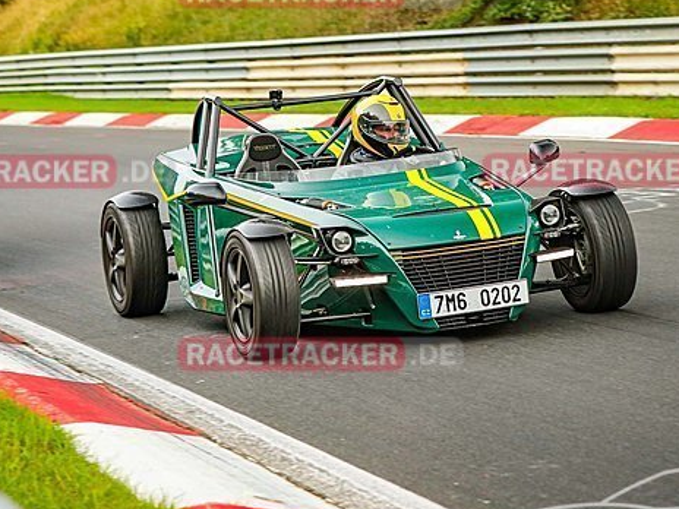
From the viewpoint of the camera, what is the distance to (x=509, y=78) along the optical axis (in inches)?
772

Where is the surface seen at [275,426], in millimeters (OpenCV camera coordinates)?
(-260, 701, 6249)

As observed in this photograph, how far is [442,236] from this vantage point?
282 inches

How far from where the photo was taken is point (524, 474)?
5.26m

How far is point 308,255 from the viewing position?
24.3 ft

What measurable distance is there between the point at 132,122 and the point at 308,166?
15.5 meters

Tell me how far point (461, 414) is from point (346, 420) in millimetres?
476

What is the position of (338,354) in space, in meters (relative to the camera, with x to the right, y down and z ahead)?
(0.00, 0.48, 7.40)

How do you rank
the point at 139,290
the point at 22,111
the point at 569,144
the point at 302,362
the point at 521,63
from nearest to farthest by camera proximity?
the point at 302,362, the point at 139,290, the point at 569,144, the point at 521,63, the point at 22,111

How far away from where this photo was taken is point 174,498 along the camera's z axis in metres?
4.94

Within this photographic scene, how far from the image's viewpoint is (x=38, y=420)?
5956 millimetres

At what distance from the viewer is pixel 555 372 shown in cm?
667

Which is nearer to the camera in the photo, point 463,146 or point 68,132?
point 463,146

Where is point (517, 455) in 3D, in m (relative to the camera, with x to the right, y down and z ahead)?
(0.64, 0.72, 5.50)

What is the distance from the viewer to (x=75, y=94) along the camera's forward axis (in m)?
28.9

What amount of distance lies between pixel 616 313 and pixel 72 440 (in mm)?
3214

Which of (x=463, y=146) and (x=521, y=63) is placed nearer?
(x=463, y=146)

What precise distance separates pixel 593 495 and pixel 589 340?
2.36m

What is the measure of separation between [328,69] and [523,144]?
272 inches

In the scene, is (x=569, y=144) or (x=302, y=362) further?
(x=569, y=144)

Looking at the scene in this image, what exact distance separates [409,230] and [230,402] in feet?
3.98

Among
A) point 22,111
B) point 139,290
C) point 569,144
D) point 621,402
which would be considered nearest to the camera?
point 621,402

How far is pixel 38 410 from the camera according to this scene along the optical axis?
6.28 meters
